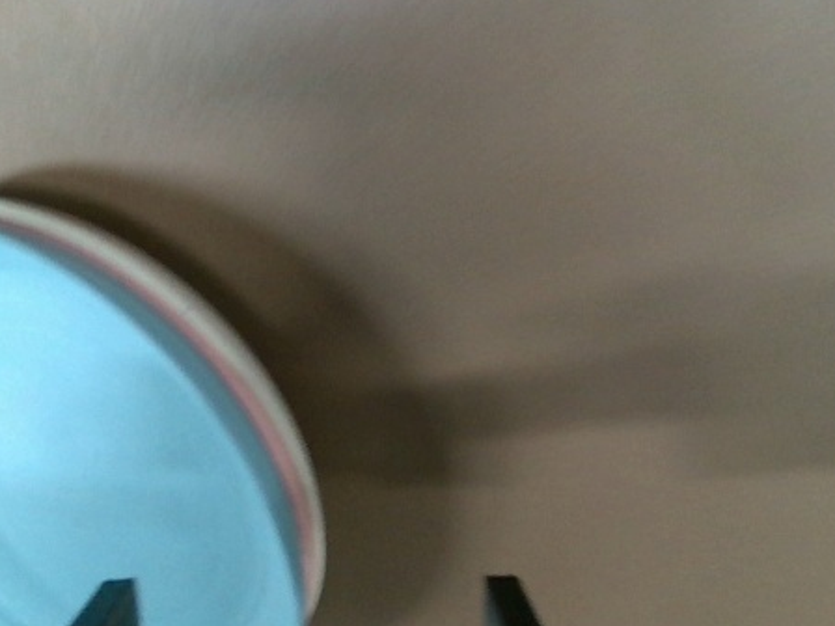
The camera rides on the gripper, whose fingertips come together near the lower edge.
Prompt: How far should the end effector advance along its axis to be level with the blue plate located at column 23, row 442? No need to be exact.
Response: 8 cm.

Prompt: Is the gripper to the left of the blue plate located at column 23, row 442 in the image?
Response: No.

